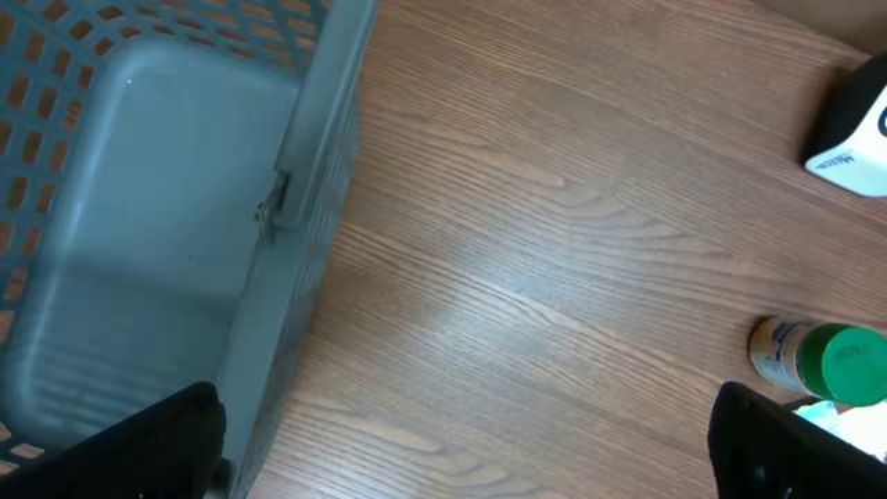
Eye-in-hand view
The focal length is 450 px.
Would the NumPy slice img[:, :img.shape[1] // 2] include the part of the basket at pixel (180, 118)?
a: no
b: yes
b

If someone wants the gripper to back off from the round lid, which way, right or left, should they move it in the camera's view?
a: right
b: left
b

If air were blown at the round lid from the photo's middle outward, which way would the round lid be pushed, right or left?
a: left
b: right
b

